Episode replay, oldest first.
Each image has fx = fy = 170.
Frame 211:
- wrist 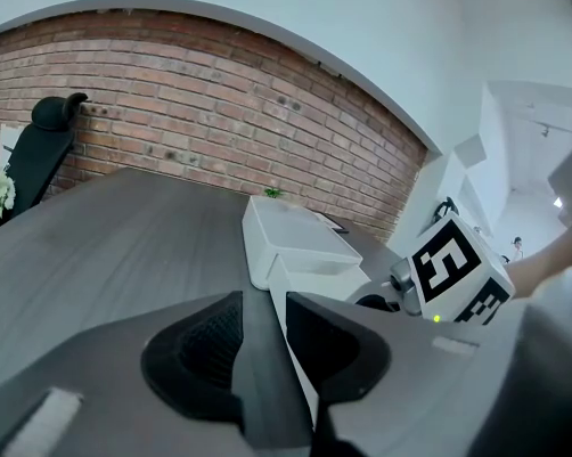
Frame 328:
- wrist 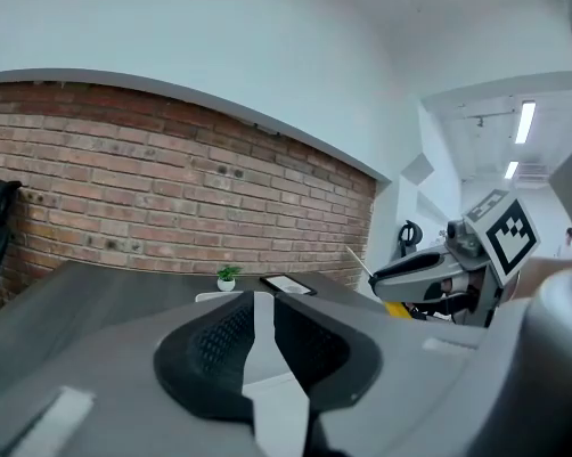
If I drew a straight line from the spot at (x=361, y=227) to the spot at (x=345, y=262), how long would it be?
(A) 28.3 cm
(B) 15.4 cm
(A)
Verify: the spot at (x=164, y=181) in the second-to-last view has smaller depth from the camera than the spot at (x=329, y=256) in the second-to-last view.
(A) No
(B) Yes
(A)
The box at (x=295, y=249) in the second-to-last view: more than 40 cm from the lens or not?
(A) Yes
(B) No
(B)
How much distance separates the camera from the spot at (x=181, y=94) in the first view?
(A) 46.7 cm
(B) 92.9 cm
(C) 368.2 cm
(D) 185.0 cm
(A)
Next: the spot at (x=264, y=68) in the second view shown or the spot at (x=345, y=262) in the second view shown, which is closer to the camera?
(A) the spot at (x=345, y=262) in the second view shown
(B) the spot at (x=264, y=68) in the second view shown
(B)
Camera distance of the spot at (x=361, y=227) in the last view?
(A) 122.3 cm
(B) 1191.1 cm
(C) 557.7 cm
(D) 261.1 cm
(A)
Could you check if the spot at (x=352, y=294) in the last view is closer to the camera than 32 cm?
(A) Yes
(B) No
(B)
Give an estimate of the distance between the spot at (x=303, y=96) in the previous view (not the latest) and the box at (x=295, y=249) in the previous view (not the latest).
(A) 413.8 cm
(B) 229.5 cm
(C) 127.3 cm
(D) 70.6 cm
(D)
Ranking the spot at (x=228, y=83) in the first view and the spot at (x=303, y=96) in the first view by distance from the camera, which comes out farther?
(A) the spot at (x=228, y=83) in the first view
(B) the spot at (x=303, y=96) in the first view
(B)
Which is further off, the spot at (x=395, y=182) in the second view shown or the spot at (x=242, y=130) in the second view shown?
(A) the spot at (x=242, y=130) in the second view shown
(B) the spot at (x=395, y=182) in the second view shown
(B)
